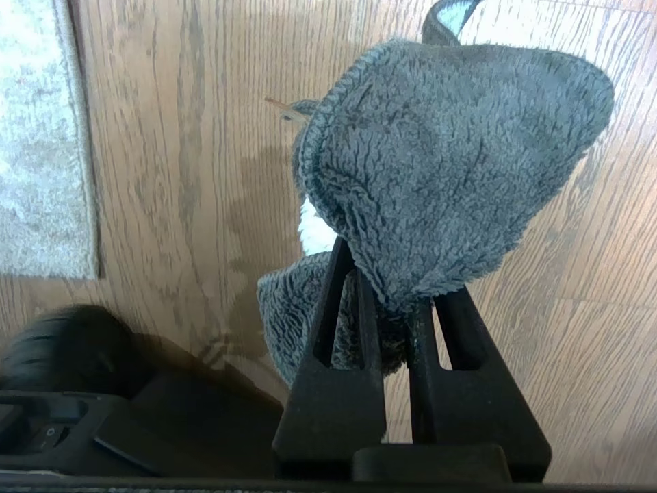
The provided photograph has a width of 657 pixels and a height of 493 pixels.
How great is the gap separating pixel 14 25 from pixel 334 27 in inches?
11.40

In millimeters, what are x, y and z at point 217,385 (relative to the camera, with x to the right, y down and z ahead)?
(-144, 180, 577)

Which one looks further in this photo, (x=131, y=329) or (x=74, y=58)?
(x=131, y=329)

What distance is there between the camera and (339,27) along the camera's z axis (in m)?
0.397

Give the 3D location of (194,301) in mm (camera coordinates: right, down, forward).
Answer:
(-159, 64, 528)

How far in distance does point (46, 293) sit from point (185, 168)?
245 mm

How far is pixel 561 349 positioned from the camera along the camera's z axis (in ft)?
1.708

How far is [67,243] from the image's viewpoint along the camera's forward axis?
19.30 inches

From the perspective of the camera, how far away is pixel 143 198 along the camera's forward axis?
0.479 metres

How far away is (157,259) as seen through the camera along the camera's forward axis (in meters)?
0.508

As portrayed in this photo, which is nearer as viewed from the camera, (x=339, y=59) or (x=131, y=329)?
(x=339, y=59)

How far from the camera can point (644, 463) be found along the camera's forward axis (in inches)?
22.60

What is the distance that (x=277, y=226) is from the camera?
1.579ft

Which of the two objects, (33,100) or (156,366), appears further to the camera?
(156,366)

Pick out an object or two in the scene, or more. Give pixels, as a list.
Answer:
- cloth (444, 158)

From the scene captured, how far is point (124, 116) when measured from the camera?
1.460ft

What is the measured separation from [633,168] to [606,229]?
0.224 feet

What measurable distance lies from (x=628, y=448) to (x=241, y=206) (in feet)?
1.956
